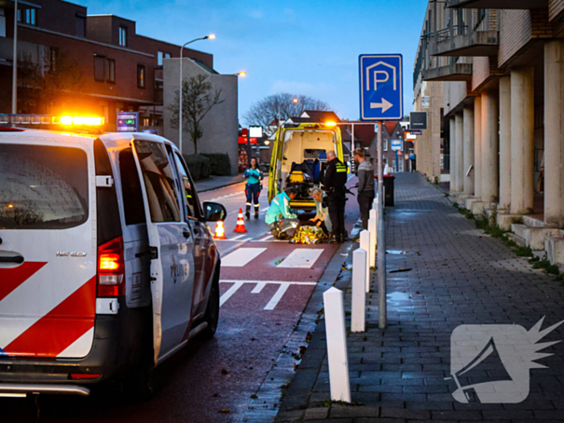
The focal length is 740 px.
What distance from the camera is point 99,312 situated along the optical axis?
4499 mm

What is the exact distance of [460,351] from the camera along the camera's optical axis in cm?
640

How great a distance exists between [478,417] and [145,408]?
2.26m

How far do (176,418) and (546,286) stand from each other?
6.39 m

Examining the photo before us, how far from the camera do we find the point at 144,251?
4.85 meters

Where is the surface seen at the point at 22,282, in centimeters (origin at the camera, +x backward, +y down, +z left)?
(-451, 44, 159)

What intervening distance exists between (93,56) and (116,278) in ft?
158

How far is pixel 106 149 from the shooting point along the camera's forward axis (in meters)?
4.66

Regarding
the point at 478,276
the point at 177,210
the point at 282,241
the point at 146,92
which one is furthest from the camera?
the point at 146,92

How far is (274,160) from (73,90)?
71.6ft

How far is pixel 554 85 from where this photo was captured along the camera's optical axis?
41.0 ft

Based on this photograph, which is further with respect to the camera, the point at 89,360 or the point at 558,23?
the point at 558,23

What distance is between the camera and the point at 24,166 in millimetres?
4542

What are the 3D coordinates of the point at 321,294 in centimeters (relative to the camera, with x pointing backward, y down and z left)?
(-992, 112, -53)

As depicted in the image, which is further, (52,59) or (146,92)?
(146,92)

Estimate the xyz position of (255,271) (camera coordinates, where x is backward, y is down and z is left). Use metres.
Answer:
(-11.95, 0.97, 0.42)

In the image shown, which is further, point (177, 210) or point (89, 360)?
point (177, 210)

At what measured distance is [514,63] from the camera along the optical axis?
1596 centimetres

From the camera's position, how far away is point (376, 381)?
5575 mm

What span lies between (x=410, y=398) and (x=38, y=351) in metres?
2.51

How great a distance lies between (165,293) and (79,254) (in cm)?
82

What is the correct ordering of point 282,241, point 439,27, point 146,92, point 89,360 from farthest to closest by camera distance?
point 146,92 > point 439,27 > point 282,241 > point 89,360

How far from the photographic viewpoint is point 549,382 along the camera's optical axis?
5400 millimetres
